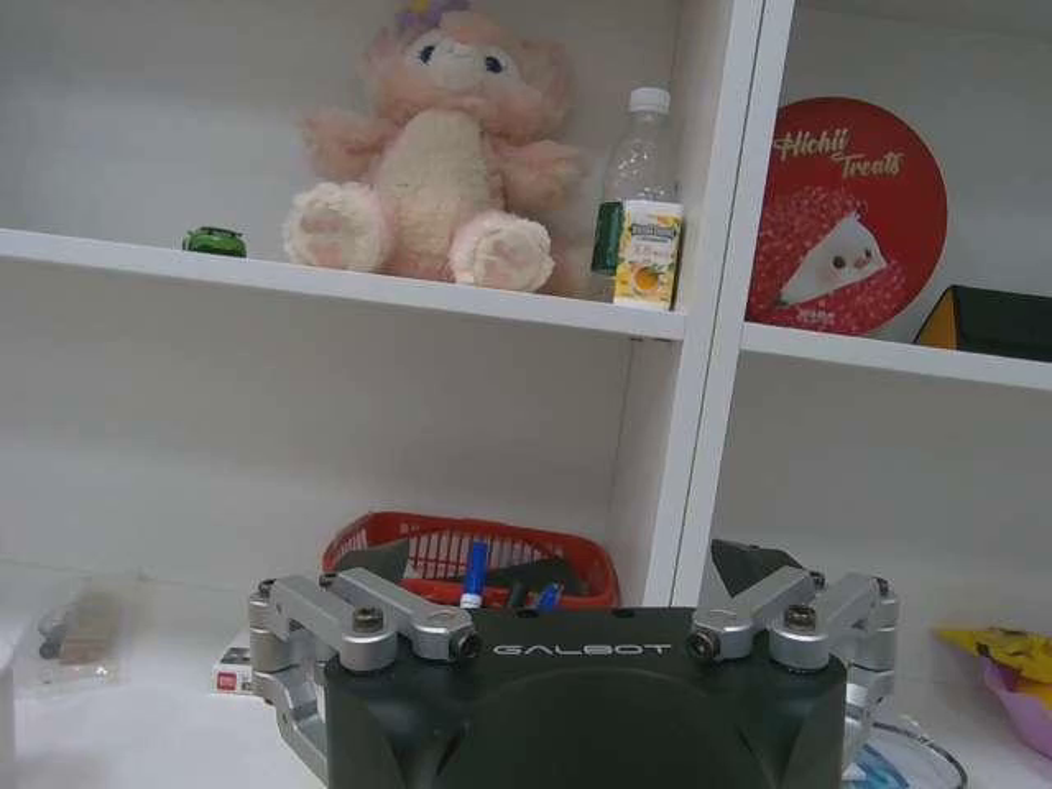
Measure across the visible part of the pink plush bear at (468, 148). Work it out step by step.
Real size ≈ 23.7 cm
Opposite edges: (307, 128), (581, 162)
Size in pixels = √((581 − 307)² + (162 − 128)²) = 276 px
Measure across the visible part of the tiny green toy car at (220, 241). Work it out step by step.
Real size ≈ 4.2 cm
Opposite edges: (185, 237), (244, 244)
Size in pixels = √((244 − 185)² + (244 − 237)²) = 59 px
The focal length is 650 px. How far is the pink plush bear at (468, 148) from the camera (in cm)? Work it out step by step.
Depth = focal length × real size ÷ size in pixels = 650 × 23.7 ÷ 276 = 55.8 cm
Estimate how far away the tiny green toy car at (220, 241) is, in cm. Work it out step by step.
Depth = focal length × real size ÷ size in pixels = 650 × 4.2 ÷ 59 = 46.3 cm
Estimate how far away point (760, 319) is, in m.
0.590
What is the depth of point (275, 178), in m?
0.661
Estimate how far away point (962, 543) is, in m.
0.693
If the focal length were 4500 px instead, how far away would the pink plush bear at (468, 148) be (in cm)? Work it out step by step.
Depth = focal length × real size ÷ size in pixels = 4500 × 23.7 ÷ 276 = 386.4 cm
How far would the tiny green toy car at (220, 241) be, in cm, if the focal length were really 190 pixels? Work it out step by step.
Depth = focal length × real size ÷ size in pixels = 190 × 4.2 ÷ 59 = 13.5 cm
